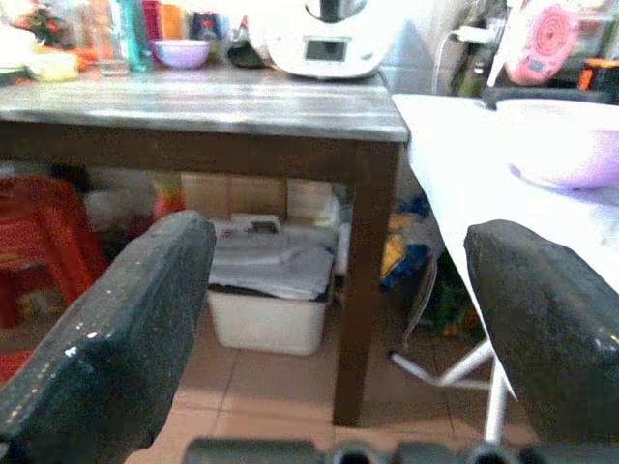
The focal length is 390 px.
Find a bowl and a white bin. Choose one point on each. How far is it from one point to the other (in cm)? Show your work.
Bowl: at (177, 53), depth ≈ 95.9 cm
White bin: at (250, 323), depth ≈ 103.4 cm
Difference in the image plane ≈ 69.8 cm
Depth difference = 103.4 − 95.9 = 7.5 cm
Straight-line distance = √(difference in the image plane² + depth difference²) = √(69.8² + 7.5²) = 70.2 cm
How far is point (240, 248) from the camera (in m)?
1.06
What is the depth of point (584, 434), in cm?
6.3
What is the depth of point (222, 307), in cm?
101.3
